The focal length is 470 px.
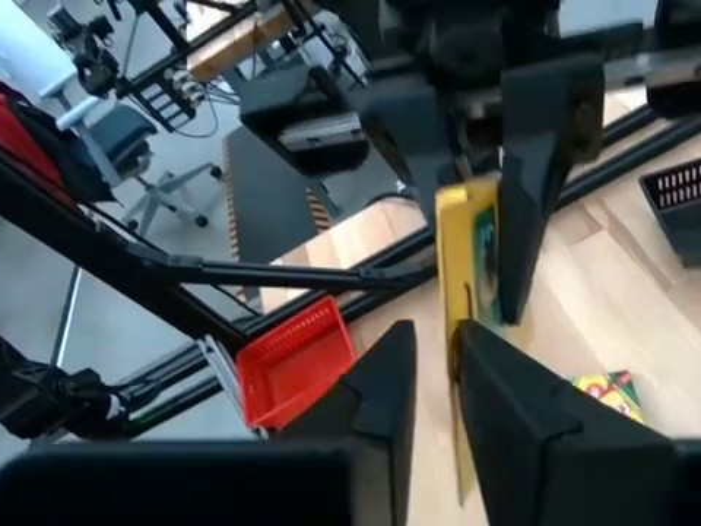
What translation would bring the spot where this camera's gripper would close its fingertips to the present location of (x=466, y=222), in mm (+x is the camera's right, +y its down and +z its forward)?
(9, -28, 11)

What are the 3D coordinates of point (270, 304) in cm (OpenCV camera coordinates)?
(-12.0, 6.3, 74.2)

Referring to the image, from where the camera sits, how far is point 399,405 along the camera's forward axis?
0.219 feet

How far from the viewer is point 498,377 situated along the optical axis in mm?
74

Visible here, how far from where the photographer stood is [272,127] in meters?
0.198

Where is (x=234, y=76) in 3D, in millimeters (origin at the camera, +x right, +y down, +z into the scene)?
(-391, -635, 1652)

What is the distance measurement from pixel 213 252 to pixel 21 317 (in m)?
1.427

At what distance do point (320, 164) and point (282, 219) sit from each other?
6.410 ft

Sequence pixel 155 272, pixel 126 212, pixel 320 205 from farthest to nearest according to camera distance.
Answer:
pixel 126 212, pixel 320 205, pixel 155 272

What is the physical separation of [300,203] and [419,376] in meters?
1.683

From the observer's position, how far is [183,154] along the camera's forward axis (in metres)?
2.856

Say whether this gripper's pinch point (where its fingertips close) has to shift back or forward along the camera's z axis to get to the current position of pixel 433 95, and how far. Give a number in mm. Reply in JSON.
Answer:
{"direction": "forward", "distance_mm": 47}

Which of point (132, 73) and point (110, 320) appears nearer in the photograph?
point (132, 73)

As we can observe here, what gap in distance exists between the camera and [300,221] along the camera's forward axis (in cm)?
209.4

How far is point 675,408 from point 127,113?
264.6 cm

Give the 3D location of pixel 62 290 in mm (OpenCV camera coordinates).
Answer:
(-1682, 158, 2940)

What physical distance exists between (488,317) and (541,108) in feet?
0.218

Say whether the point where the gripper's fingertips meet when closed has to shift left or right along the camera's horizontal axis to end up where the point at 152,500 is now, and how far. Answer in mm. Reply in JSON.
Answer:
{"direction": "left", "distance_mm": 35}

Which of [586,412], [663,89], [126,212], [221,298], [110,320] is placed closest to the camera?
[586,412]

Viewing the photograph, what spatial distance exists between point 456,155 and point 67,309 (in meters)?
3.060

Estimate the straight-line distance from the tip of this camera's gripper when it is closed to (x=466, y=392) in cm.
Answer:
1.8

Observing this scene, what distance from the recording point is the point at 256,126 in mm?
194

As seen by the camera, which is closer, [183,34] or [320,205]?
[183,34]

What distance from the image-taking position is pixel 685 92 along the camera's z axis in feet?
0.528

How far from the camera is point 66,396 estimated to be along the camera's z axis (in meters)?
0.653

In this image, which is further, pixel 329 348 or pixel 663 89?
pixel 329 348

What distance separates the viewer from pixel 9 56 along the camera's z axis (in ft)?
8.007
